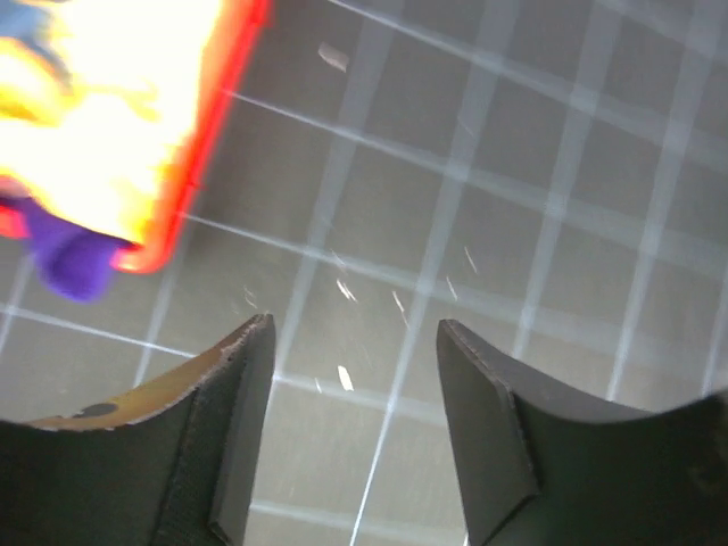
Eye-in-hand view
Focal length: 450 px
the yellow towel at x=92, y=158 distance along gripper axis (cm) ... 14
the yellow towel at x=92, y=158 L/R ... left
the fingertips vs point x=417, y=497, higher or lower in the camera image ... higher
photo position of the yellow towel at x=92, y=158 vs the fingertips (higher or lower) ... higher
